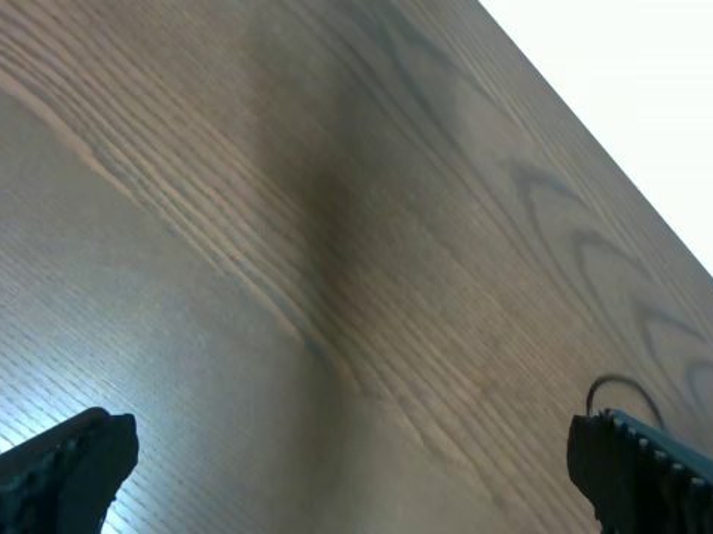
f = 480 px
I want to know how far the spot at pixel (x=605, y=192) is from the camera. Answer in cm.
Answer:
It's roughly 49.6 cm from the lens.
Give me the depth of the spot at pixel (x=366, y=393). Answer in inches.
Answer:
That's 15.3 in.
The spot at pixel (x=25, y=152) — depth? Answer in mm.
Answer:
About 318 mm.
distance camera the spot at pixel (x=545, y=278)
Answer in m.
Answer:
0.461 m, roughly.
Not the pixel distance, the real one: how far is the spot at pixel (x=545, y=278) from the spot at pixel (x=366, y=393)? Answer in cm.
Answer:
About 20.9 cm, straight-line.
